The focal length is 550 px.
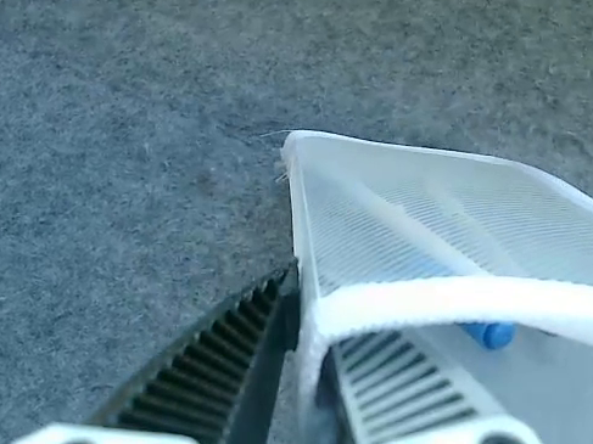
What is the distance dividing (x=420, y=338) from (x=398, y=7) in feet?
0.95

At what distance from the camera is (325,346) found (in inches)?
3.99

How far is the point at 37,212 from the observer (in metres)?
0.30

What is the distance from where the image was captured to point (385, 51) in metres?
0.33

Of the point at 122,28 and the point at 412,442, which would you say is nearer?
the point at 412,442

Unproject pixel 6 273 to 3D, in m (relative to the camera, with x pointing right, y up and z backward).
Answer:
(-0.151, -0.026, -0.296)

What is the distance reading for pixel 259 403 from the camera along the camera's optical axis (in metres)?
0.10

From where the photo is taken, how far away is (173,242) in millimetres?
300

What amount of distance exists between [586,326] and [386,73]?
0.809 feet

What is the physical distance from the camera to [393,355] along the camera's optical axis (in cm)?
10.0

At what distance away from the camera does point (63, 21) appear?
34.2cm

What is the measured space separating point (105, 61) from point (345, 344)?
11.33 inches

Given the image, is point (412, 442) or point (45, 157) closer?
point (412, 442)

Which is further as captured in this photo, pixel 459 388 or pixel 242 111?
pixel 242 111

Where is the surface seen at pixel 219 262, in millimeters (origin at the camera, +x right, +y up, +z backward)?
(-41, -21, -296)

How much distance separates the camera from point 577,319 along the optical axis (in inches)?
4.23

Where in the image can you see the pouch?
(475, 223)

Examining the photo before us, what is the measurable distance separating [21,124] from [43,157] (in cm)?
2.6
